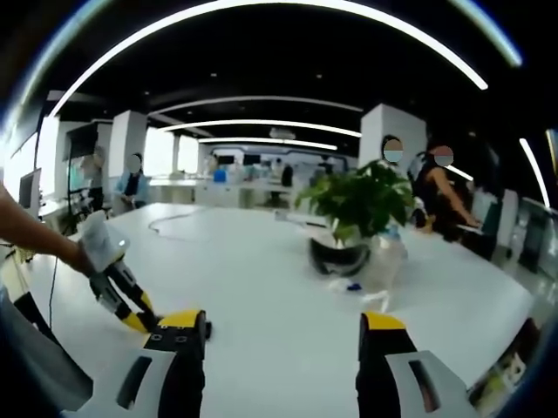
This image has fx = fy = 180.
Of point (187, 223) and point (229, 378), the one nearer the lens is point (229, 378).
Along the optical axis, point (330, 125) is offset behind point (215, 313) by four hundred twenty-eight centimetres.
Point (202, 288) is at a depth of thirty-seven centimetres.
As the crow flies, point (256, 152) to point (229, 378) is five hundred forty-four centimetres.
The range from the camera to point (256, 152) is five hundred six centimetres.
